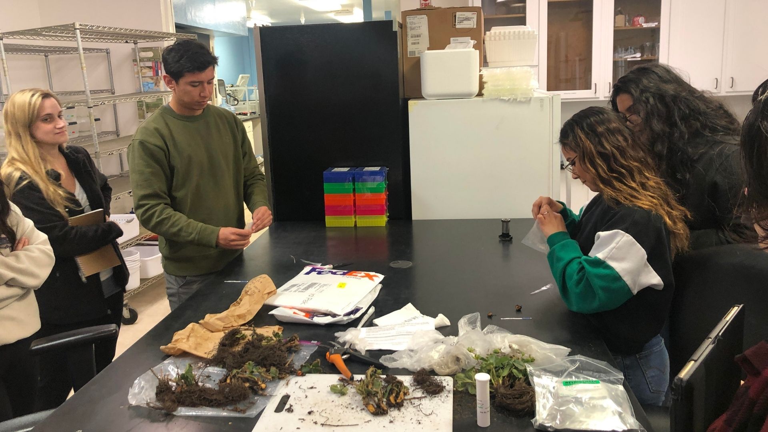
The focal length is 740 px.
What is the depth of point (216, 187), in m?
2.54
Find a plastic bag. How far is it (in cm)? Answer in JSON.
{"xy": [457, 347], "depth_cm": 164.9}
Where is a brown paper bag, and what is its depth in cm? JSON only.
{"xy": [204, 340], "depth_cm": 178.5}
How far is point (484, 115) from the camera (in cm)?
289.6
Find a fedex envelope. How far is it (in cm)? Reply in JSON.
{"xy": [326, 290], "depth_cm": 205.5}
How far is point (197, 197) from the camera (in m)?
2.49
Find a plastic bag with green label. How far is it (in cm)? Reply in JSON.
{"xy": [581, 397], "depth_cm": 150.9}
